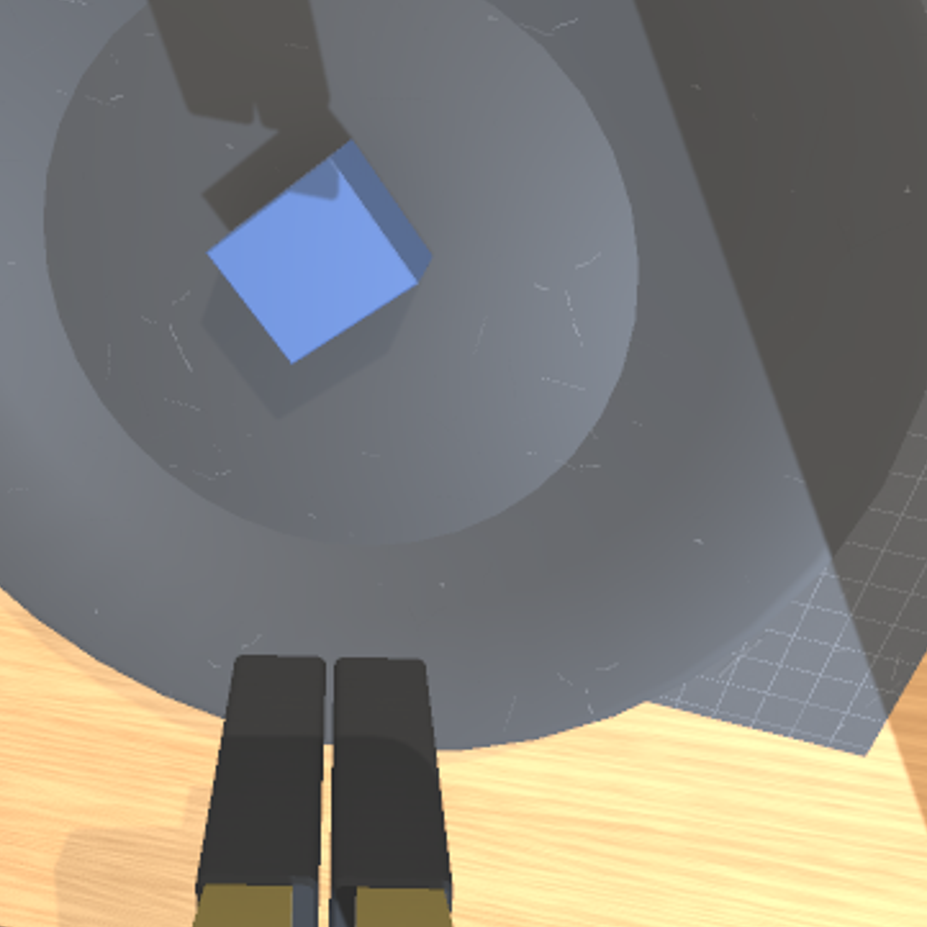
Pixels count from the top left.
Q1. how far left or right do the fingers have to go to be in line with the plate near (468, 437)
A rough figure will do.
A1. right: 0.03 m

Q2. Is pixel (887, 96) left or right of the gripper, and by how much? A rough figure will do.
A2. right: 0.09 m

Q3. How far is the block near (322, 255) in front of your fingers, counting only the gripper's forward direction? A rough figure will do.
A3. 0.09 m

Q4. What is the current distance between the fingertips and pixel (222, 93)? A rough figure will do.
A4. 0.13 m

Q5. gripper cam: up or down to line up with the block near (322, 255)?
A5. up

Q6. How far does the TCP still need to travel forward to reach the level of the plate near (468, 437)? A rough figure will do.
A6. 0.11 m

